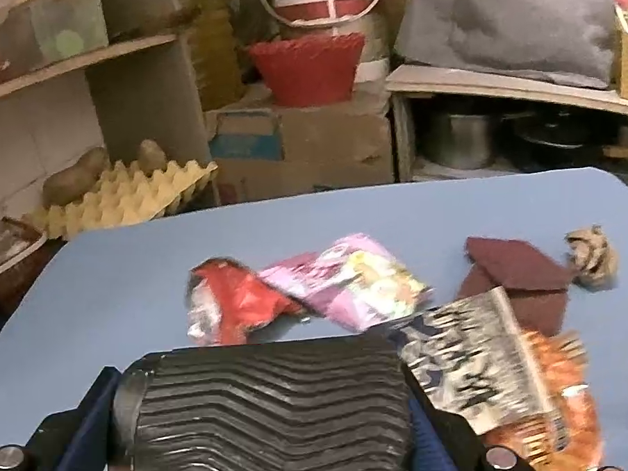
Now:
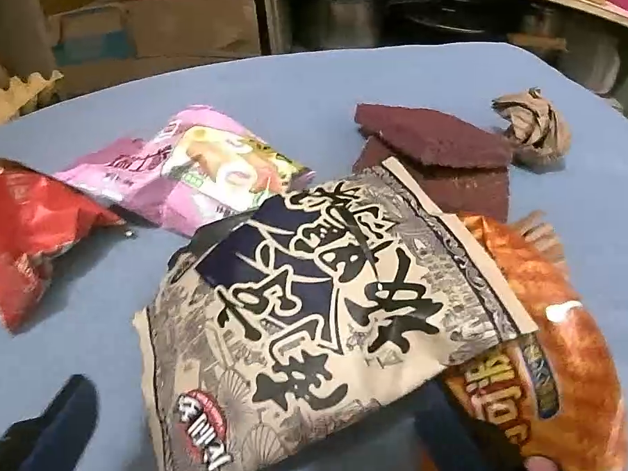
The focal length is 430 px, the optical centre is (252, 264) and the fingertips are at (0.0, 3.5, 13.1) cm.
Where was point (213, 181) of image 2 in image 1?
[368, 291]
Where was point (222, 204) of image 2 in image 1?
[373, 308]
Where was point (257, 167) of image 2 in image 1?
[398, 285]
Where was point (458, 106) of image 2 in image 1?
[541, 235]
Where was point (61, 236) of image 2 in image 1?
[262, 316]
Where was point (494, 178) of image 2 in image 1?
[557, 297]
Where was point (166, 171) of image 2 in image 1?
[337, 281]
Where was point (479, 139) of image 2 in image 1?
[549, 268]
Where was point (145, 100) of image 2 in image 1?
[307, 214]
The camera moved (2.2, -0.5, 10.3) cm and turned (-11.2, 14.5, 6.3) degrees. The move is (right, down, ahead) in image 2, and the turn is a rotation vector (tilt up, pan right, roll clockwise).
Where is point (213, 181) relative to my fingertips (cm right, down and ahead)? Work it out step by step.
In image 1: (368, 291)
Lens distortion: too large to triangulate
Depth ≈ 19.0 cm
Right of the camera = (x − centre x) × depth ÷ focal length = (213 − 252) × 19.0 ÷ 430 = -1.7 cm
Down from the camera = (y − centre y) × depth ÷ focal length = (181 − 264) × 19.0 ÷ 430 = -3.7 cm
From the fingertips = (right, down, depth) − fingertips = (-1.7, -3.7, 19.0) − (0.0, 3.5, 13.1) = (-1.7, -7.2, 5.9) cm
Between the fingers? no
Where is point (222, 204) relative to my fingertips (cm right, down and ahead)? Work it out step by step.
In image 1: (373, 308)
Lens distortion: too large to triangulate
Depth ≈ 19.1 cm
Right of the camera = (x − centre x) × depth ÷ focal length = (222 − 252) × 19.1 ÷ 430 = -1.3 cm
Down from the camera = (y − centre y) × depth ÷ focal length = (204 − 264) × 19.1 ÷ 430 = -2.7 cm
From the fingertips = (right, down, depth) − fingertips = (-1.3, -2.7, 19.1) − (0.0, 3.5, 13.1) = (-1.3, -6.2, 6.0) cm
Between the fingers? no
